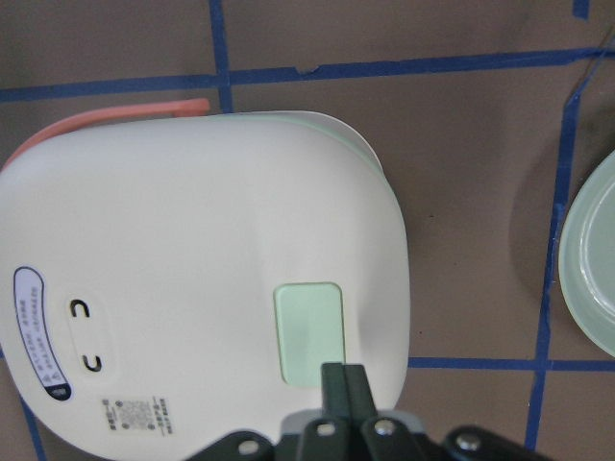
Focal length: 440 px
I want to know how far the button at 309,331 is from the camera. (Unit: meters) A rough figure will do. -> 0.17 m from the camera.
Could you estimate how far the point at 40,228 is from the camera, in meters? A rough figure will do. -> Roughly 0.17 m.
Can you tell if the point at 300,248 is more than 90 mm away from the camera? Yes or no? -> yes
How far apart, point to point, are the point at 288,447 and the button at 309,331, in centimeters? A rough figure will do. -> Around 6 cm, point to point.
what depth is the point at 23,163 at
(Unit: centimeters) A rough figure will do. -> About 17 cm.
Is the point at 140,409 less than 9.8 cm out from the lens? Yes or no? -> no
